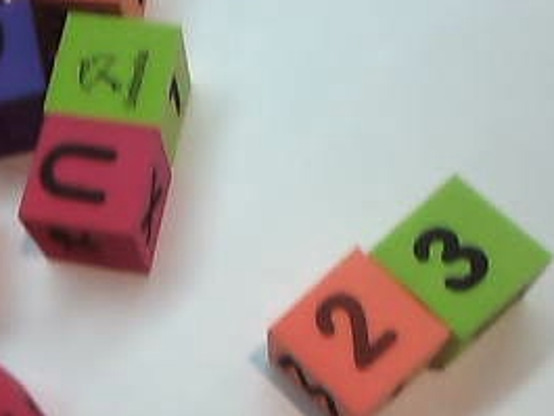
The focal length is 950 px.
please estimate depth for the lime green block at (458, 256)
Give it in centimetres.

Approximately 37.8 cm.

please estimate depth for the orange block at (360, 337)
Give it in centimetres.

Approximately 36.5 cm.

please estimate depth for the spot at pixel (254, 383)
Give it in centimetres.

Approximately 40.8 cm.

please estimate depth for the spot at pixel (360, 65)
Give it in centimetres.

Approximately 46.8 cm.

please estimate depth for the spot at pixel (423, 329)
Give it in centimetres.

Approximately 36.6 cm.

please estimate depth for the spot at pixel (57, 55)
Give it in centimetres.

Approximately 41.6 cm.

